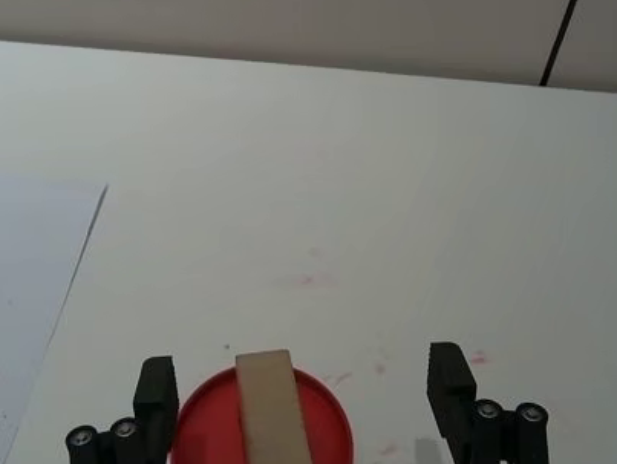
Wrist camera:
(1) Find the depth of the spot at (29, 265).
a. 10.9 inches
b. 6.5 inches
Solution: a
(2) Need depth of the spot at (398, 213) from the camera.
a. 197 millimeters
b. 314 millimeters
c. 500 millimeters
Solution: b
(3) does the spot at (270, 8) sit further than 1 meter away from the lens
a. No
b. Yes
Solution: a
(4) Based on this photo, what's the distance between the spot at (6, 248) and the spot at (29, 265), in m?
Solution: 0.016 meters
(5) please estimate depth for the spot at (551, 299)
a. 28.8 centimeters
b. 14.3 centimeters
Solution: a
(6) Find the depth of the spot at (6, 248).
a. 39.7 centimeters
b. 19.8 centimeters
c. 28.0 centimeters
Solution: c
